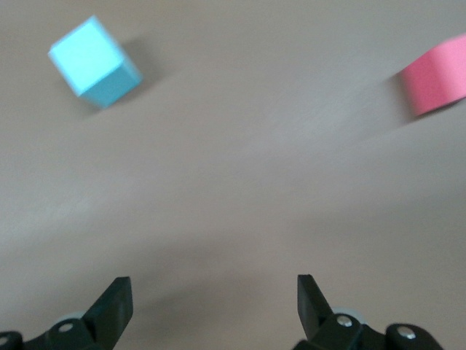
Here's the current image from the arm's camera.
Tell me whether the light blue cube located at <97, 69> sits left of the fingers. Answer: yes
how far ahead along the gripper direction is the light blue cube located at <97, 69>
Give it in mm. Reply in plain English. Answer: The fingertips would draw even with the light blue cube located at <97, 69> after a forward move of 156 mm.
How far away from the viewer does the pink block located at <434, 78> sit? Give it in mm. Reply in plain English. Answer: The range from the camera to the pink block located at <434, 78> is 309 mm.
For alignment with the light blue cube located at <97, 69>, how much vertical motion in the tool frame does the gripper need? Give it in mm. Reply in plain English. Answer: In the gripper frame, the vertical correction needed to align with the light blue cube located at <97, 69> is 157 mm up.
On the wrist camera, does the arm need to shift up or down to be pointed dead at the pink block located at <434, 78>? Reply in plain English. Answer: Pointing the TCP at the pink block located at <434, 78> means moving it in the image up.
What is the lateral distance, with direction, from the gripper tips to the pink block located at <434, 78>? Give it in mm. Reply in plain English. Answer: The sideways correction needed to align the end effector with the pink block located at <434, 78> is 233 mm right.
